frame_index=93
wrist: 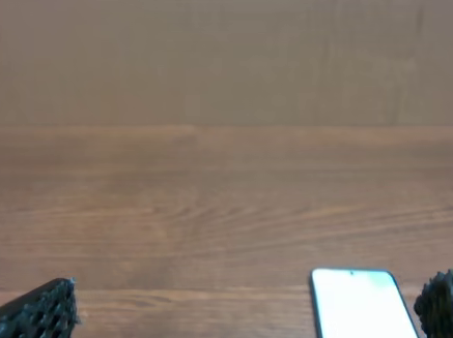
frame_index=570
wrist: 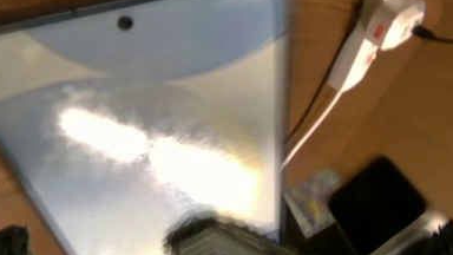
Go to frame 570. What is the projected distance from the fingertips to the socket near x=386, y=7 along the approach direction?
34.7 cm
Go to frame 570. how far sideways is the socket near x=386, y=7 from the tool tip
right 17.8 cm
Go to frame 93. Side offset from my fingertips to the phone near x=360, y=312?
right 10.0 cm
